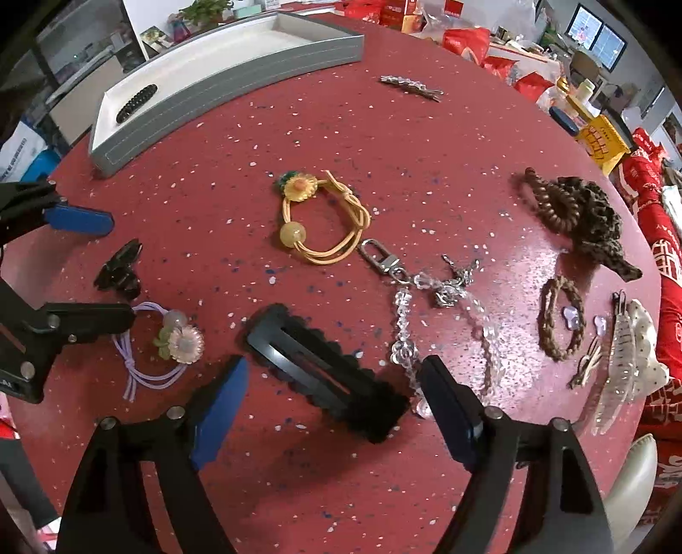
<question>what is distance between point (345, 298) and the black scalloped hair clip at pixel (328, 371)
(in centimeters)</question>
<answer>3.7</answer>
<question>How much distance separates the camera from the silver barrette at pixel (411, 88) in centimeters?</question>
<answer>18.6</answer>
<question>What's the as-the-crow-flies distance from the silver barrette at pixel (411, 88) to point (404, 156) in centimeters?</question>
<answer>10.6</answer>
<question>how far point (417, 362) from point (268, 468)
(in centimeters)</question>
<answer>9.2</answer>
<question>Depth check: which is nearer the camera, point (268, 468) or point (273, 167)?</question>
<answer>point (268, 468)</answer>
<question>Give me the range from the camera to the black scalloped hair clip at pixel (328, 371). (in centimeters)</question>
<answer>11.5</answer>
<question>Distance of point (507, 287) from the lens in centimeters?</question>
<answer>13.5</answer>
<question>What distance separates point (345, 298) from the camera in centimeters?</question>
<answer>13.1</answer>
